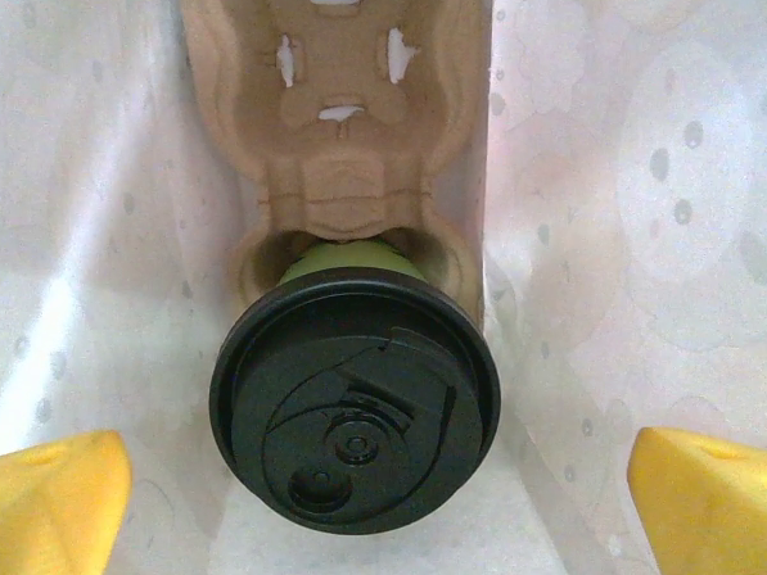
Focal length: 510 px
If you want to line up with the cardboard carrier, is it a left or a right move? Left, no doubt.
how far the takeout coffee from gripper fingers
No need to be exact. roughly 5 centimetres
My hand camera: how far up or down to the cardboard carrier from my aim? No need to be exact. Should be 4 centimetres up.
